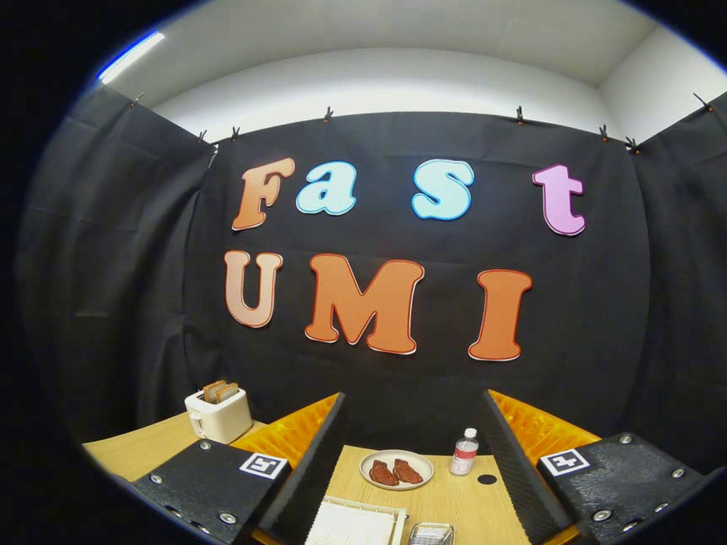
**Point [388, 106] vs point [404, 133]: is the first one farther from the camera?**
yes

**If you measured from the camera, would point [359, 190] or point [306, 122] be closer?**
point [359, 190]

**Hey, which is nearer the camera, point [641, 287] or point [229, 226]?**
point [641, 287]

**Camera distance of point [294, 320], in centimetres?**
85.7 cm

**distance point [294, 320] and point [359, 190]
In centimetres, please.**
51.0 cm

